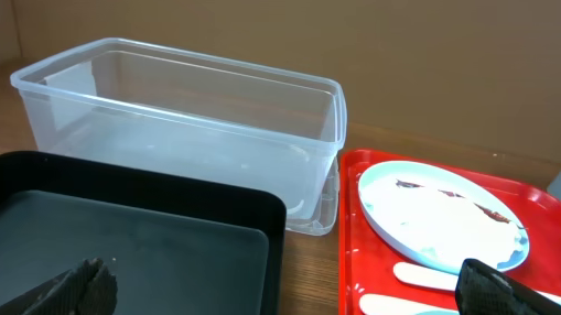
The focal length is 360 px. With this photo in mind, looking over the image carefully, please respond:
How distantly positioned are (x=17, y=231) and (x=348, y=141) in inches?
16.51

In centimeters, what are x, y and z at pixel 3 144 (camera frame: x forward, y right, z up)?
(40.8, -31.5, 1.4)

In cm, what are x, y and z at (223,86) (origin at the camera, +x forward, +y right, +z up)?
(47.2, -7.6, 9.4)

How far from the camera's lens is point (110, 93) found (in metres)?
0.477

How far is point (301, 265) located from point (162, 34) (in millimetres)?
454

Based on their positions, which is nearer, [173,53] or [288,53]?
[173,53]

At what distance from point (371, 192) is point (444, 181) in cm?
11.7

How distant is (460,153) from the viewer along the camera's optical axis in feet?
1.889

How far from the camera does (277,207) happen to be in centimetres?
33.2

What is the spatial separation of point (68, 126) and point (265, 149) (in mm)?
192

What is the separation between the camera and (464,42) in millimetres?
540

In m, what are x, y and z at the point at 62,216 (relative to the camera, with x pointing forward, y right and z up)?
(0.324, -0.197, -0.053)

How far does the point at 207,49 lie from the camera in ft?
1.936

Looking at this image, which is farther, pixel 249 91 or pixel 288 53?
pixel 288 53

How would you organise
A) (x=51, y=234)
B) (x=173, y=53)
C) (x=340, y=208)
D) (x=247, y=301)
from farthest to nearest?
(x=173, y=53), (x=340, y=208), (x=51, y=234), (x=247, y=301)

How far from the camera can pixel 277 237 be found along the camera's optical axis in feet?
1.065

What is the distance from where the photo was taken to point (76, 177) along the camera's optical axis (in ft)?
1.115

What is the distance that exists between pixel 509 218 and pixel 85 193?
0.455m

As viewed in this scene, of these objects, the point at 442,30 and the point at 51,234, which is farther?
the point at 442,30

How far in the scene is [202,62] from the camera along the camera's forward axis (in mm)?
460

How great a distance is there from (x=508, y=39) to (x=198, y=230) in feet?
1.728

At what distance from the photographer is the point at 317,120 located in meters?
0.478

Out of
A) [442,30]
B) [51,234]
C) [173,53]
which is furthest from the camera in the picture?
[442,30]
